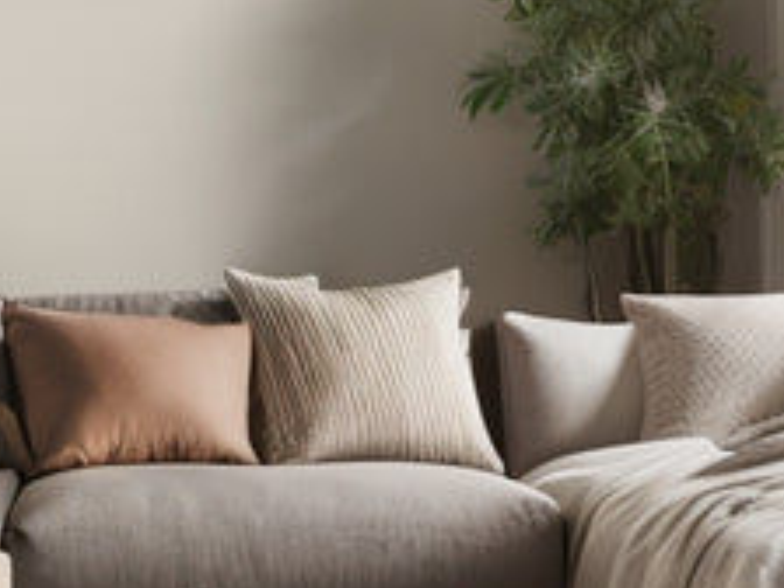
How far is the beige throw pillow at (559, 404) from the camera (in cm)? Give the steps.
Edge pixels: (521, 312), (521, 477)
Real size ~ 31.9 cm
Size in the image = 477 - 312 = 165 px
Focal length ~ 2770 px
Depth = focal length * real size / size in the image = 2770 * 31.9 / 165 = 535.5 cm
